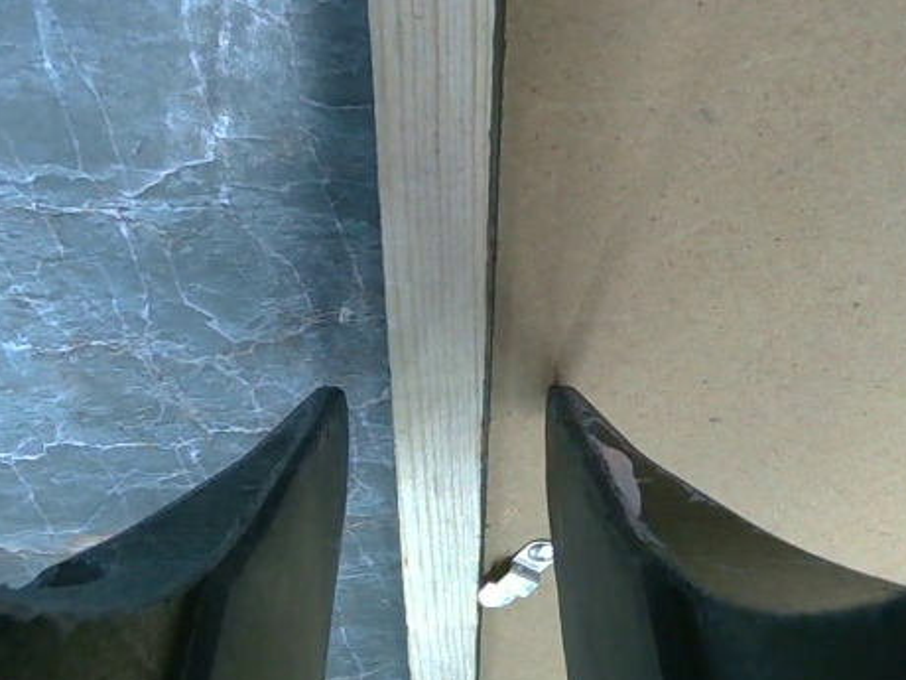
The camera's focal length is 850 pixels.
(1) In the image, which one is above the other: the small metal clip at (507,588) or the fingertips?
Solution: the fingertips
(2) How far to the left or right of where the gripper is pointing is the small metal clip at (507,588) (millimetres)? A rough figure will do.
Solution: right by 14 mm
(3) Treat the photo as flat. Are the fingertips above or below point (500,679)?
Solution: above
